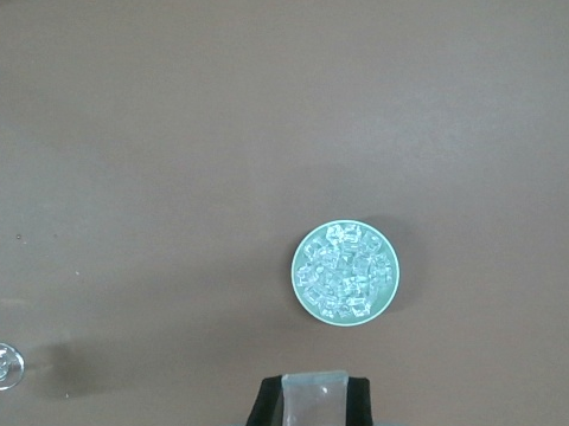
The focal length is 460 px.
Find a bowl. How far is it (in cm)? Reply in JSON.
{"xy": [299, 272], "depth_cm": 58.1}
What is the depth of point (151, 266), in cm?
62.7
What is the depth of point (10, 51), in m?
0.602
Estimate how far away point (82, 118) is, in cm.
60.9
